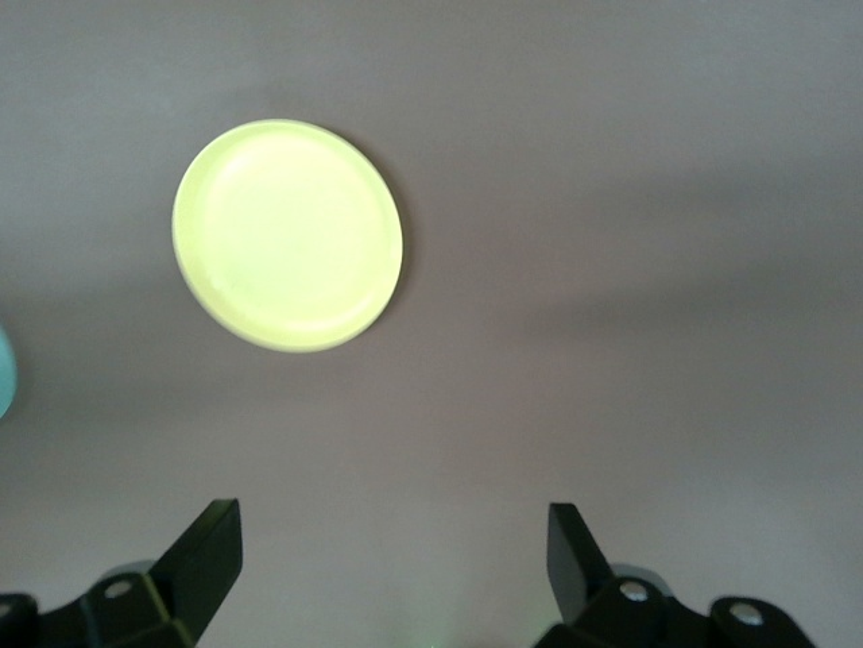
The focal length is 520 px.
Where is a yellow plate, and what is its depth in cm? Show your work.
Location: (289, 230)
Edges: (287, 120), (287, 350)
Size in pixels = 350 - 120 = 230 px
Physical size ~ 19.0 cm
Distance = focal length * physical size / size in pixels = 520 * 19.0 / 230 = 43.0 cm
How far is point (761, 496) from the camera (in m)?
0.512
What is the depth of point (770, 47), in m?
0.374
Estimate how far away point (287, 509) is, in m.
0.540
